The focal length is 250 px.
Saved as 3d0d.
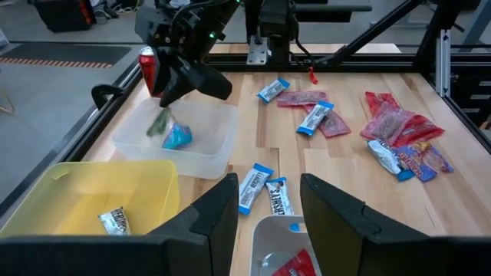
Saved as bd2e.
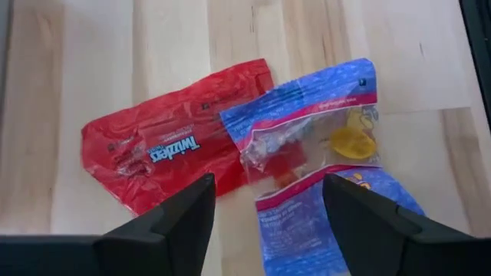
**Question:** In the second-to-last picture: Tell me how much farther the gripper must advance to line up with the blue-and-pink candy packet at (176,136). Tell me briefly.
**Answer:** Estimated 32.5 cm.

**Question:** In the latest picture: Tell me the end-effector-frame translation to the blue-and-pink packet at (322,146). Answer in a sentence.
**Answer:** Travel 2.5 cm right, 1.2 cm up and 1.4 cm forward.

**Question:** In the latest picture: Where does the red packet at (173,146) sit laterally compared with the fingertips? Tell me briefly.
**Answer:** Roughly 4.8 cm left.

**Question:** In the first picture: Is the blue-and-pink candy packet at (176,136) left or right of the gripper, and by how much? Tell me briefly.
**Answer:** About 14.0 cm left, I think.

